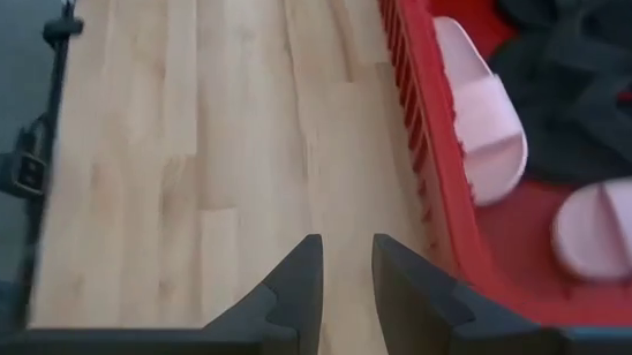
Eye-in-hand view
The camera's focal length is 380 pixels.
Operator: Where along the depth axis is pixel (540,50), counting from the camera? Round it.
Robot: Pixel (540,50) sits about 45 centimetres away.
Operator: What's the range from the camera to pixel (592,199)? Round it.
Robot: Somewhere near 39 centimetres.
Operator: what is distance between pixel (608,184) and pixel (107,135)
Round it.
Robot: approx 60 centimetres
Operator: quick check: pixel (129,125) or pixel (429,241) closer to cam?
Robot: That would be pixel (429,241).
Operator: Can you tell how far pixel (608,184) is from the camera? Round it.
Robot: That's 38 centimetres.
Operator: How far away does pixel (549,20) sit from the point where this was shot? Round it.
Robot: 48 centimetres or so.
Operator: Is pixel (107,135) in excess of 40 centimetres from the lens? Answer yes or no.
Robot: yes
